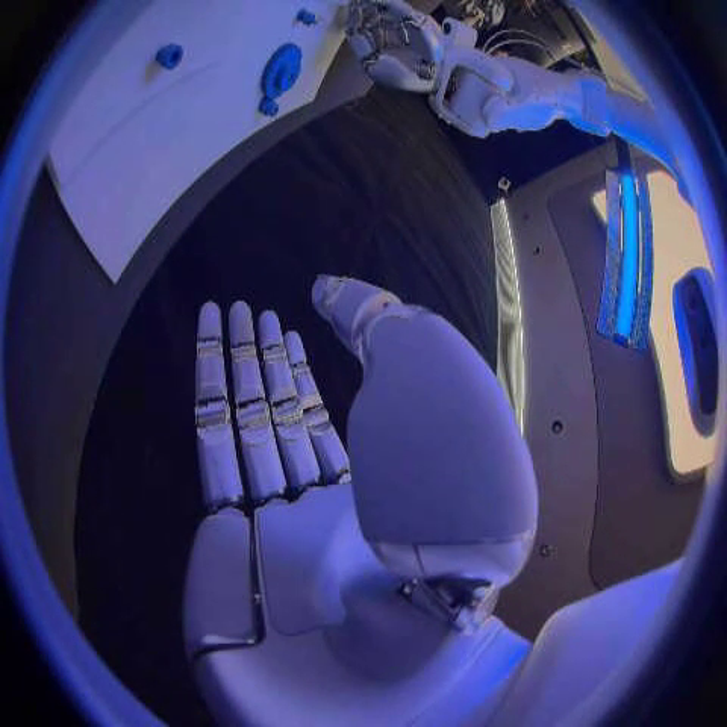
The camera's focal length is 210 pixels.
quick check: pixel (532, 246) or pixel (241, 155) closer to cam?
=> pixel (241, 155)
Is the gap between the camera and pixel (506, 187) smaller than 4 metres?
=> Yes
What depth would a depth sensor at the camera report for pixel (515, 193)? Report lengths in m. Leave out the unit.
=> 1.60
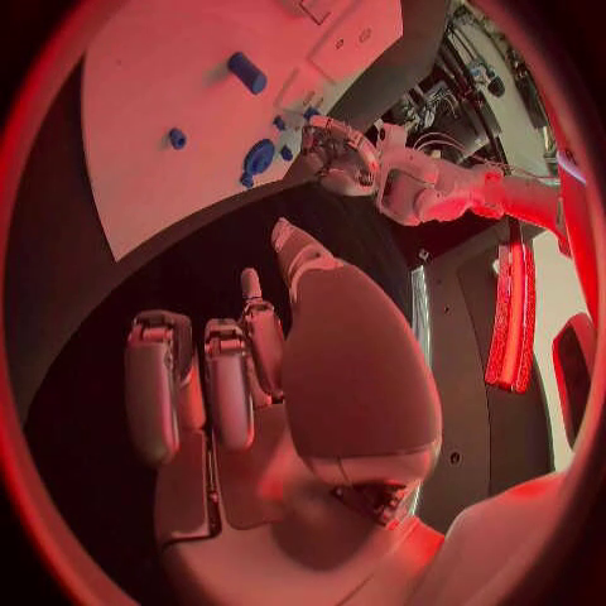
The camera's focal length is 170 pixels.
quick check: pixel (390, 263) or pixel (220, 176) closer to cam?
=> pixel (220, 176)
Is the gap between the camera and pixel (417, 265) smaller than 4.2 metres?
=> Yes
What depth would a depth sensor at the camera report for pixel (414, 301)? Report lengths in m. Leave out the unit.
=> 1.92
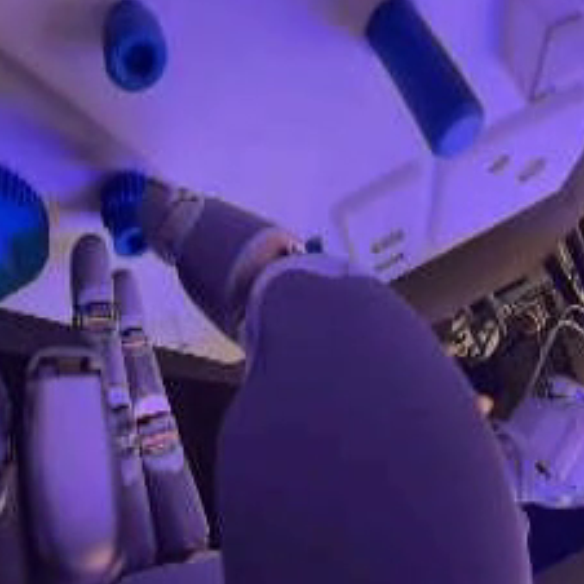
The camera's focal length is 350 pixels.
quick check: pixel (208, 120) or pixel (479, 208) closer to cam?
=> pixel (208, 120)
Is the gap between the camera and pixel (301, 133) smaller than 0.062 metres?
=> No
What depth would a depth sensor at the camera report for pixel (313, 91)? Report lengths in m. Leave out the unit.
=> 0.11
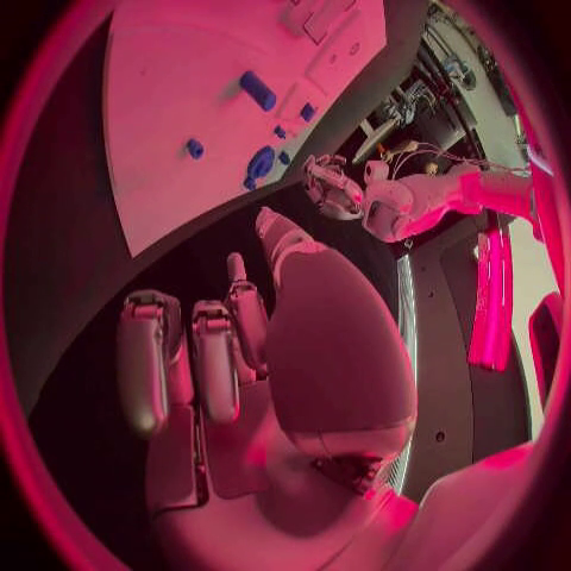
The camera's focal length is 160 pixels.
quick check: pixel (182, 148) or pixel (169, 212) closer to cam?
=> pixel (182, 148)
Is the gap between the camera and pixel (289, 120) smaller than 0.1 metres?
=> No
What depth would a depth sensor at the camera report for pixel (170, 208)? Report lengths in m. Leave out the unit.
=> 0.17
